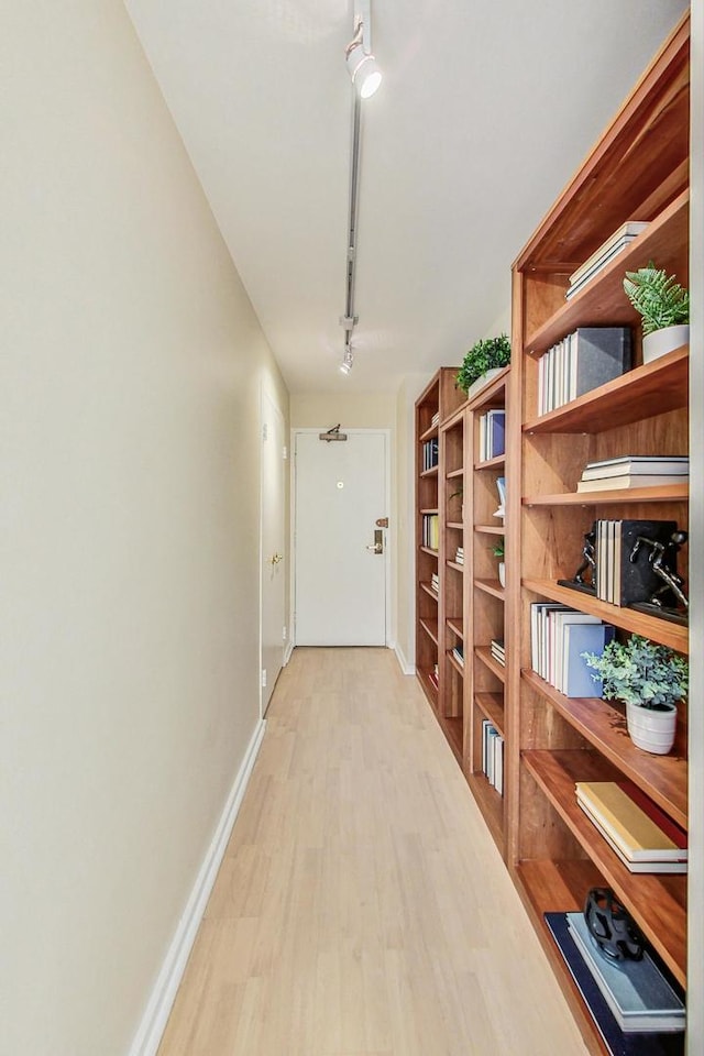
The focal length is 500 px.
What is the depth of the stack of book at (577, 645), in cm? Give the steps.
Edges: (569, 608), (569, 697)
Physical span ≈ 27.3 cm
Apparent span = 697 - 608 = 89 px
Distance = focal length * physical span / apparent span = 500 * 27.3 / 89 = 153.4 cm
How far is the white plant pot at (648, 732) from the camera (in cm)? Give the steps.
Edges: (651, 708), (651, 754)
Physical span ≈ 11.0 cm
Apparent span = 754 - 708 = 46 px
Distance = focal length * physical span / apparent span = 500 * 11.0 / 46 = 119.6 cm
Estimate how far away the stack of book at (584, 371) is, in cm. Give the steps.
Edges: (537, 384), (631, 336)
Physical span ≈ 30.6 cm
Apparent span = sqrt((631 - 537)^2 + (384 - 336)^2) = 106 px
Distance = focal length * physical span / apparent span = 500 * 30.6 / 106 = 144.3 cm
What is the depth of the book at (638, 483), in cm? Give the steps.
Edges: (576, 486), (687, 478)
Physical span ≈ 26.0 cm
Apparent span = sqrt((687 - 576)^2 + (486 - 478)^2) = 111 px
Distance = focal length * physical span / apparent span = 500 * 26.0 / 111 = 117.1 cm
